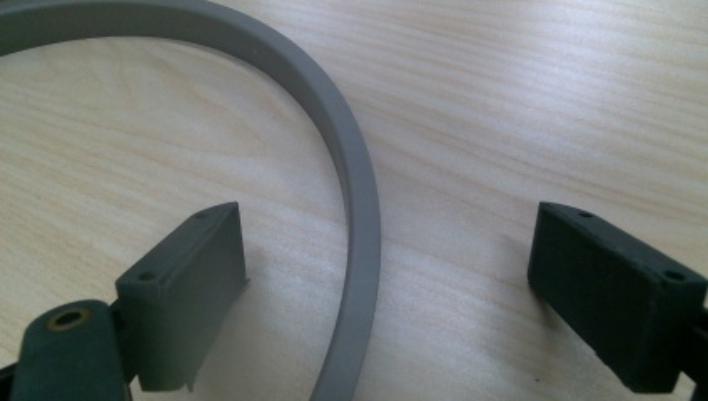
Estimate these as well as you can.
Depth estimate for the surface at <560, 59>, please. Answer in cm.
14.3 cm
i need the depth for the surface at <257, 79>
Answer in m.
0.139 m
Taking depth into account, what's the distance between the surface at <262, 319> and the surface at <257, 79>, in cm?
9.0 cm
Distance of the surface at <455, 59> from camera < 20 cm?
yes
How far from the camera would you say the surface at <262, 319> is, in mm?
97 mm
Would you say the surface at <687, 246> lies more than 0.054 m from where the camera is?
yes
